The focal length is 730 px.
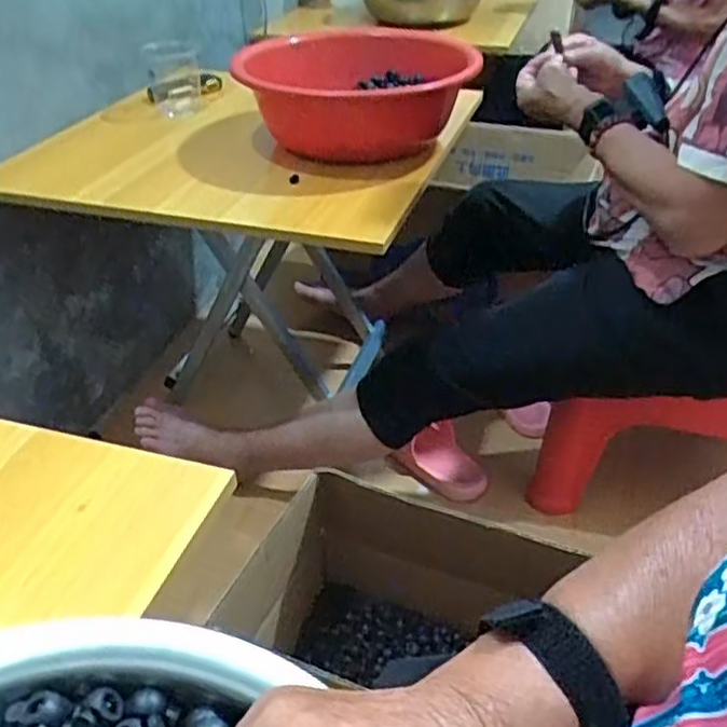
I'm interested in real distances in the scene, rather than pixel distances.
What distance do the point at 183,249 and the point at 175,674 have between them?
1252mm

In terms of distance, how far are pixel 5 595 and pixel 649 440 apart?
857 millimetres

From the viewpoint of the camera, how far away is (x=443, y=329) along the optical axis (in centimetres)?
151.2

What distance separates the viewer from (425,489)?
3.903 ft

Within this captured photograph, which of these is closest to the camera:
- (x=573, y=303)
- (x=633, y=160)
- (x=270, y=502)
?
(x=633, y=160)

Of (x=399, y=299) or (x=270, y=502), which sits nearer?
(x=270, y=502)

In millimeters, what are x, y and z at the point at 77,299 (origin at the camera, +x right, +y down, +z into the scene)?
(-480, -108, 1228)

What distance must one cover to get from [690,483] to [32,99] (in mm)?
1100

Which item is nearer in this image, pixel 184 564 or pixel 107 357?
pixel 184 564

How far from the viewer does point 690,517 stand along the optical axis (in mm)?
312

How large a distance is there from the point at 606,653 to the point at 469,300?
1.159 metres

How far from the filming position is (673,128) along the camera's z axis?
84.6cm

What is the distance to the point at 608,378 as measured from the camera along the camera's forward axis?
955 millimetres

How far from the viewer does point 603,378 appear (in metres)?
0.956

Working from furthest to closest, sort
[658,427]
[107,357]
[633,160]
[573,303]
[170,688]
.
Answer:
[107,357] > [658,427] > [573,303] > [633,160] > [170,688]

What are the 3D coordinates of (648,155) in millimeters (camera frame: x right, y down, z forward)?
(309, -225, 794)

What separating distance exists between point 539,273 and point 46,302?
2.720ft

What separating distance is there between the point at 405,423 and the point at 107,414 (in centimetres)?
56.2

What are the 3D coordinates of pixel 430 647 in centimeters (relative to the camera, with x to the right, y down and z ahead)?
(8.3, 34.9, 90.0)

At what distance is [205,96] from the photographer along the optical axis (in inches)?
46.88

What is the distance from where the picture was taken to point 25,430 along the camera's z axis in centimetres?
55.5

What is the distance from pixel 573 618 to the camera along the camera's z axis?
0.291 meters

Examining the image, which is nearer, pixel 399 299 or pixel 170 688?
pixel 170 688
